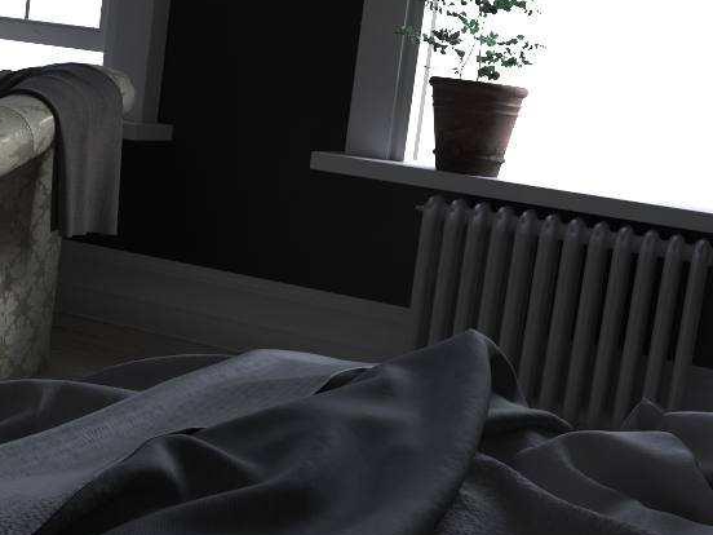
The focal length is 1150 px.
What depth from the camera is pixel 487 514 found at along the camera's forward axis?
1415mm

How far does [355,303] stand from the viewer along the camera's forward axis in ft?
15.4

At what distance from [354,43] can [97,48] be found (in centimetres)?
118

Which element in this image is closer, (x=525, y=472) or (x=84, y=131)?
(x=525, y=472)

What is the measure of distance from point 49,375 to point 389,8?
1878 millimetres

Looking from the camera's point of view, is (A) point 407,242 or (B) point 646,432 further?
(A) point 407,242

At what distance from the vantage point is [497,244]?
4.09 m

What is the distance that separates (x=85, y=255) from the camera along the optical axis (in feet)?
16.8

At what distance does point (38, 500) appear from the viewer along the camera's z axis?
1.16 metres

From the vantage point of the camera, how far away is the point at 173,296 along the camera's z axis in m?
4.99

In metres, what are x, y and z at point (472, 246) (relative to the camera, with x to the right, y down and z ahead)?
(0.42, -0.08, 4.12)

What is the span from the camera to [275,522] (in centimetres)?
124

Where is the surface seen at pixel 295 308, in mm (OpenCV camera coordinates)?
(-256, 169, 4787)

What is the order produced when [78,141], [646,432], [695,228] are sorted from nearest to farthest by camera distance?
[646,432] → [78,141] → [695,228]

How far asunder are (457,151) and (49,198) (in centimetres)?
147

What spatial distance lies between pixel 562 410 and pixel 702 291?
0.65 m

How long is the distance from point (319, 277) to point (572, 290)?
1129 mm

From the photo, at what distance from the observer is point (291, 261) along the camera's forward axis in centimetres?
480

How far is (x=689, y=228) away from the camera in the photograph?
12.9 ft

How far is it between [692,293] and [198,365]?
2376mm

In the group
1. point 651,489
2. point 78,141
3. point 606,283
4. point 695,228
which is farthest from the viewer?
point 606,283

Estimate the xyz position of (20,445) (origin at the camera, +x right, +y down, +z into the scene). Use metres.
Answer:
(-0.40, 0.21, 1.37)

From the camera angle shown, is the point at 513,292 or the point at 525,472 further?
the point at 513,292
